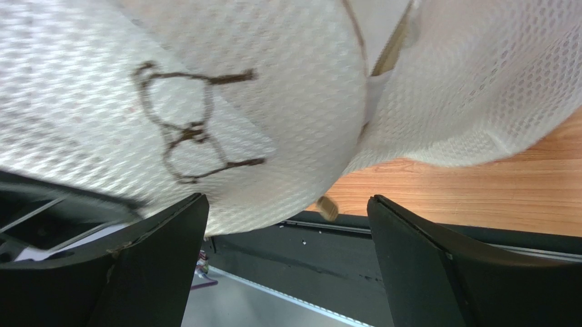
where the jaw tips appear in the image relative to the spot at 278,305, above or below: above
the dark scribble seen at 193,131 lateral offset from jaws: left by 3.3 cm
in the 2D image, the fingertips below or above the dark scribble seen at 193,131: below
